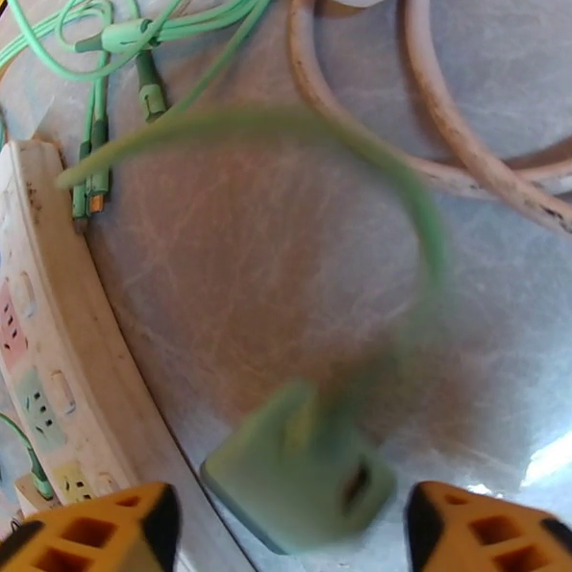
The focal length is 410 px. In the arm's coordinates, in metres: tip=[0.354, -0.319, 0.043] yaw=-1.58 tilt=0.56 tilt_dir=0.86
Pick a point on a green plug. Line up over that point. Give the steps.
Green plug: pixel (298, 468)
Going straight down, the gripper lands at: (309, 477)
Error right in the picture: about -0.003 m
Error up in the picture: about 0.001 m
Picture right, in the arm's axes = (cos(yaw), sin(yaw)) = (cos(-1.58), sin(-1.58)) = (-0.009, -1.000)
Picture up, in the arm's axes = (-sin(yaw), cos(yaw)) = (1.000, -0.009)
Move = error right * picture right + error up * picture up = -0.003 * (-0.009, -1.000) + 0.001 * (1.000, -0.009) = (0.001, 0.003) m
Goal = tip + move = (0.354, -0.319) + (0.001, 0.003) = (0.355, -0.316) m
Distance to move = sqrt(0.001^2 + 0.003^2) = 0.003 m
Lined up already (within 0.02 m)? 0.003 < 0.02, so yes
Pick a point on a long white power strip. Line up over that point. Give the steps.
Long white power strip: pixel (25, 343)
Going straight down, the gripper lands at: (309, 477)
Error right in the picture: about -0.126 m
Error up in the picture: about 0.020 m
Picture right, in the arm's axes = (cos(yaw), sin(yaw)) = (cos(-1.58), sin(-1.58)) = (-0.009, -1.000)
Picture up, in the arm's axes = (-sin(yaw), cos(yaw)) = (1.000, -0.009)
Move = error right * picture right + error up * picture up = -0.126 * (-0.009, -1.000) + 0.020 * (1.000, -0.009) = (0.021, 0.126) m
Goal = tip + move = (0.354, -0.319) + (0.021, 0.126) = (0.375, -0.193) m
Distance to move = sqrt(0.021^2 + 0.126^2) = 0.128 m
Lined up already (within 0.02 m)? 0.128 >= 0.02, so no
